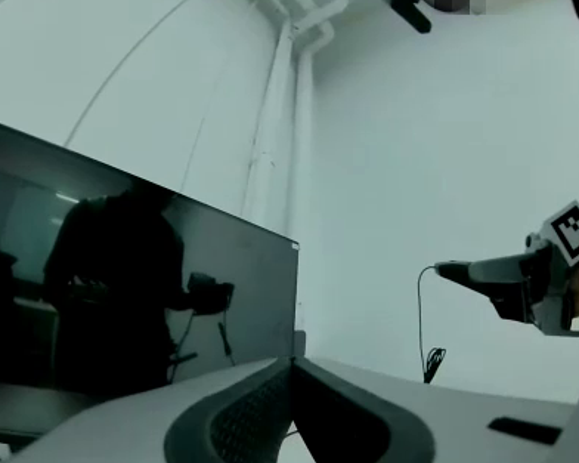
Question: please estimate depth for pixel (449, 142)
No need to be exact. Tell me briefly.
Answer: Close to 792 mm.

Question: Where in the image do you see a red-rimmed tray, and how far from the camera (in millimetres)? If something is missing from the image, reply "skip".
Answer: skip

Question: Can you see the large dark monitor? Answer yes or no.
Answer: yes

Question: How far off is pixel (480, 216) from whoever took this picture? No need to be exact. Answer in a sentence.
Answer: Its depth is about 642 mm.

